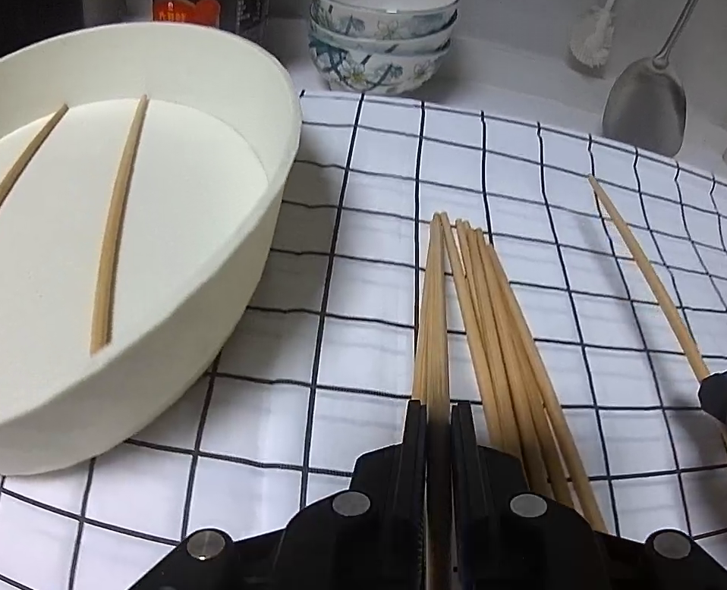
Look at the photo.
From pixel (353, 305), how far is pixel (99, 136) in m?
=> It's about 0.20 m.
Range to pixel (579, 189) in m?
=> It's about 0.32 m away.
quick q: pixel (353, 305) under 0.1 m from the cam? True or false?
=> false
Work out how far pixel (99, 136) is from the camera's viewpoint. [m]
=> 0.26 m or so.
